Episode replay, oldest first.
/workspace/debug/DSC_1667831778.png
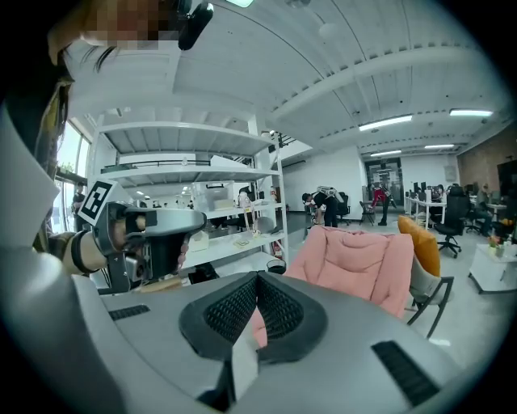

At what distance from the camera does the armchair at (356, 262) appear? Depth: 0.55 m.
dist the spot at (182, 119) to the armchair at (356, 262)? Roughly 3.96 m in a straight line.
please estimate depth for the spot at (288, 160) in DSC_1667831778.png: Maybe 5.05 m.
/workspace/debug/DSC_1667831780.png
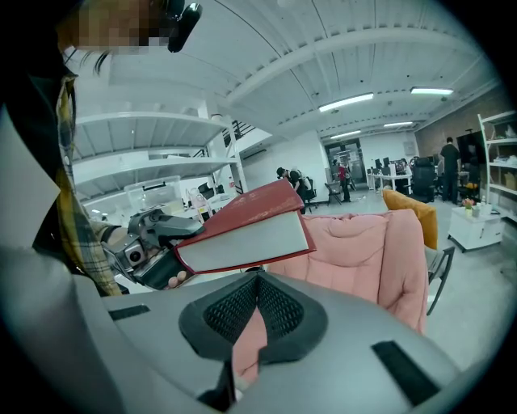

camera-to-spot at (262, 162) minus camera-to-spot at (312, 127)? 1.45 m, approximately.
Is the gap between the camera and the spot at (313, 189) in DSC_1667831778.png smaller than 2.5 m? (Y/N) N
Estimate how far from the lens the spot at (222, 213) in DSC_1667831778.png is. Its depth is about 1.17 m.
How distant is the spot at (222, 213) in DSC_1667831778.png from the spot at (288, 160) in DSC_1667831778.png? Looks like 4.77 m.
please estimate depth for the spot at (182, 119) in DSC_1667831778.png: The camera is 2.35 m from the spot at (182, 119) in DSC_1667831778.png.
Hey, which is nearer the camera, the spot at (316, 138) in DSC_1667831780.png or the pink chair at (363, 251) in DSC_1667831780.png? Pretty sure it's the pink chair at (363, 251) in DSC_1667831780.png.
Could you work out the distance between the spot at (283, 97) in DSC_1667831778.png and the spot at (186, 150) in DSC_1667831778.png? It comes to 1.93 m.
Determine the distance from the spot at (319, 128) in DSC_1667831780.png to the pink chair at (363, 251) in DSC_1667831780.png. Somewhere around 5.12 m.
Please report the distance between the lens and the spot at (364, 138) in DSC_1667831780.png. Depth: 3.77 m.
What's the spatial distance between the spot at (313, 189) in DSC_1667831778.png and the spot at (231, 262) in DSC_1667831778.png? It comes to 4.48 m.
